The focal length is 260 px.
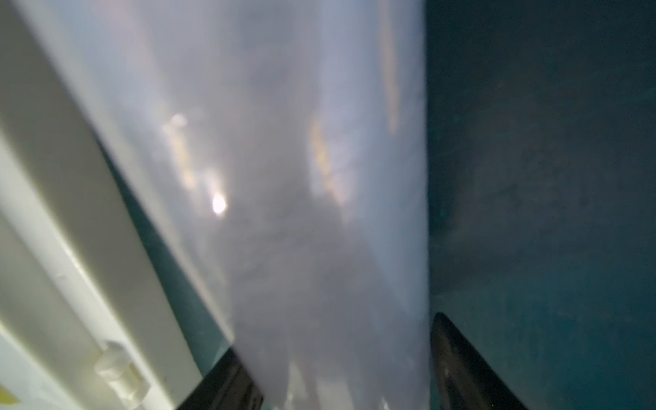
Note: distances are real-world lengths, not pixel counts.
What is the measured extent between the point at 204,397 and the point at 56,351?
6.4 cm

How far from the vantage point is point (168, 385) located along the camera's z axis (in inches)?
4.74

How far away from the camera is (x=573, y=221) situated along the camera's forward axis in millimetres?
80

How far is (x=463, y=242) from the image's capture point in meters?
0.088

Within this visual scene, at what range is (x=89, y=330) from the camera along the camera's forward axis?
0.318 ft

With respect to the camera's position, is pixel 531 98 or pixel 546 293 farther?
pixel 546 293

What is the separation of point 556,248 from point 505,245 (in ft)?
0.058

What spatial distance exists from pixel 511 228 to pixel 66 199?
134 mm

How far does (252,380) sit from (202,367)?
0.068m

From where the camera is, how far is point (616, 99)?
0.062 metres

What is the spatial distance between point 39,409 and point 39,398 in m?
0.011

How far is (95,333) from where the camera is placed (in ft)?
0.320

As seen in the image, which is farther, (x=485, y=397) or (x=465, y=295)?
(x=465, y=295)

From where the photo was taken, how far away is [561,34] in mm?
57

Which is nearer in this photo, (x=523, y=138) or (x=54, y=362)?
(x=523, y=138)

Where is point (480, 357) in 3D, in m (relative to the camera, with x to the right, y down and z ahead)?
(0.044, 0.040, 0.073)

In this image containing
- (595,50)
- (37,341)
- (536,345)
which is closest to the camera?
(595,50)

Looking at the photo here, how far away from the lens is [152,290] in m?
0.106

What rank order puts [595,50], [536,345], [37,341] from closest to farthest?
[595,50]
[37,341]
[536,345]

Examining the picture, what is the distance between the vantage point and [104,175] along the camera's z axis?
82 mm

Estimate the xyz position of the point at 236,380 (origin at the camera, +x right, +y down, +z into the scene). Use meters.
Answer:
(-0.025, 0.045, 0.075)

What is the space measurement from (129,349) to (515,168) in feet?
0.479

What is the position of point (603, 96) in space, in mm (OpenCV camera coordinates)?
(71, -26, 62)
